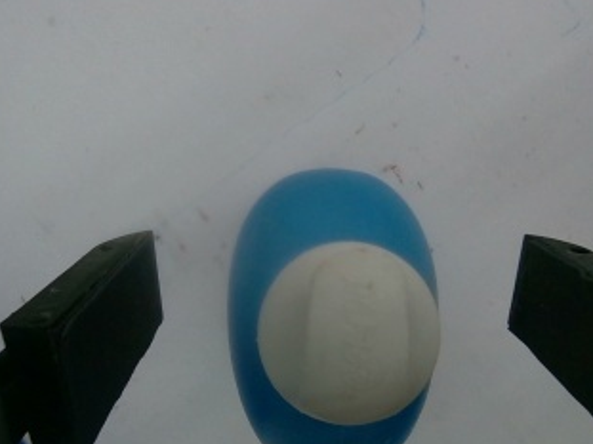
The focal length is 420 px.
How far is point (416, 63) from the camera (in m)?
0.266
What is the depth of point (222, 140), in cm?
26.4
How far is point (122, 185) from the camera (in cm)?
26.3
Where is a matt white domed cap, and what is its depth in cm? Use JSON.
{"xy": [349, 326], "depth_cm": 6.4}
